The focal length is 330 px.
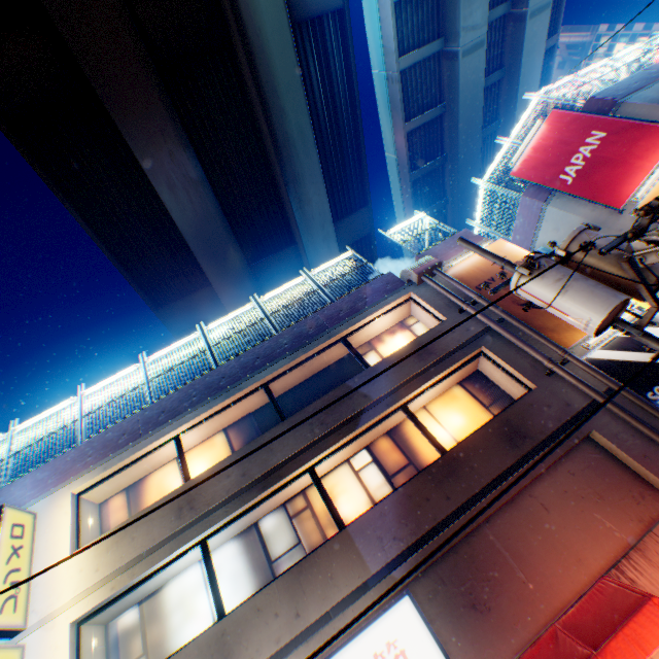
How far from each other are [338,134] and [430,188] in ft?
30.6

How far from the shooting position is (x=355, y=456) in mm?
8797

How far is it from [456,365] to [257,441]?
568 cm

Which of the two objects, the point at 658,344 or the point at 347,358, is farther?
the point at 347,358

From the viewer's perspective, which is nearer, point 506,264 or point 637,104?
point 506,264

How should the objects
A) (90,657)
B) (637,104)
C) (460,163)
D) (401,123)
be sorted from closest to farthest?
(90,657) < (637,104) < (401,123) < (460,163)

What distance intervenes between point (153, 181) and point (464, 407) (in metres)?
17.5

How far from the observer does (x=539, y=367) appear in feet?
27.3

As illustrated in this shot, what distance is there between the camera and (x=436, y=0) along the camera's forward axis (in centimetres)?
1872

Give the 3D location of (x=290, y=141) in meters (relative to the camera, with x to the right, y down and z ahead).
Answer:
(-2.20, -10.69, 18.75)

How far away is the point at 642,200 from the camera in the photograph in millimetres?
10477

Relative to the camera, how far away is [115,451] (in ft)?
30.2

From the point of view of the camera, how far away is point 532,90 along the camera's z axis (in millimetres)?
23953

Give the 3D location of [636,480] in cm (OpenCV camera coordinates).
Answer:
(617, 303, 661)

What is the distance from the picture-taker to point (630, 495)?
21.2ft

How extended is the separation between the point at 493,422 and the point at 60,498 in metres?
11.1

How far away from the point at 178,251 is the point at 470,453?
2001cm

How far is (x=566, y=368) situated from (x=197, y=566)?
10177 millimetres

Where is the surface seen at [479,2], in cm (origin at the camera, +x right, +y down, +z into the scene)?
(835, -1822, 1836)

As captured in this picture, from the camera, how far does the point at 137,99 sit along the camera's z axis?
14508 millimetres

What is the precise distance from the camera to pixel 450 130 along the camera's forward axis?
76.4 feet

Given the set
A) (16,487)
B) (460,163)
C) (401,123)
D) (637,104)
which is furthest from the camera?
(460,163)

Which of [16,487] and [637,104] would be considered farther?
[637,104]
